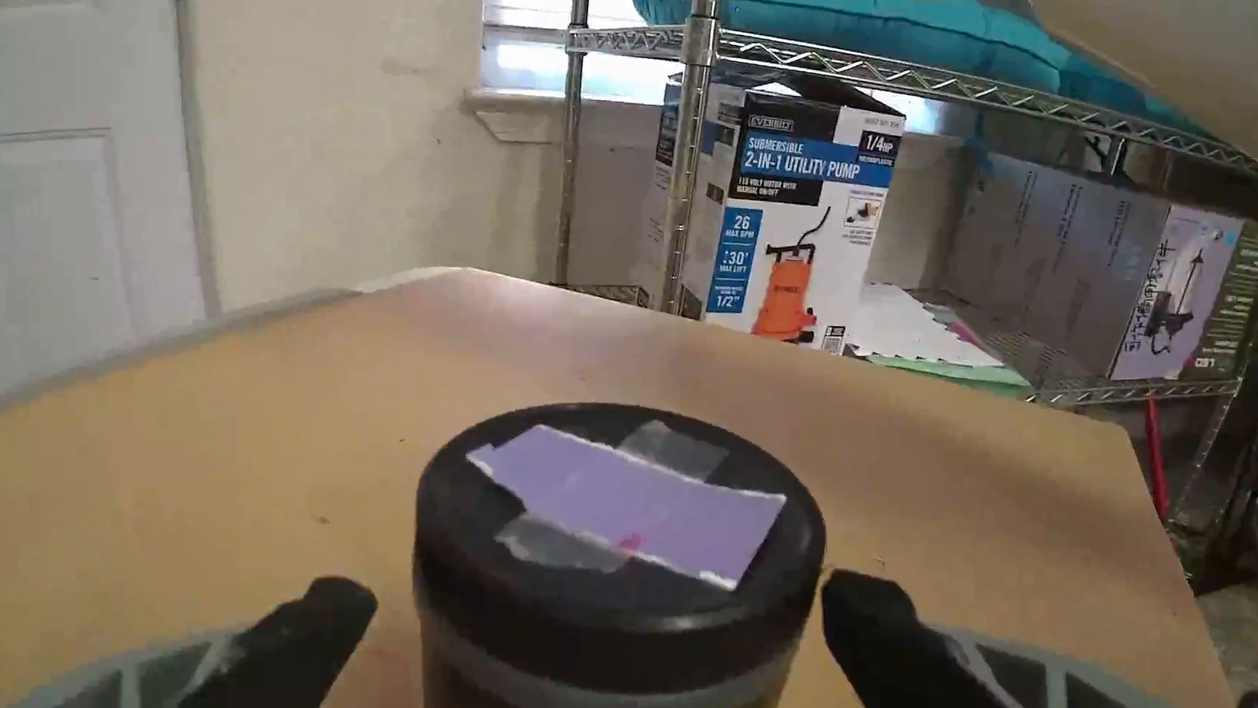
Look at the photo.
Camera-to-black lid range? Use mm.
94mm
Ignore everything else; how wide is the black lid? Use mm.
63mm
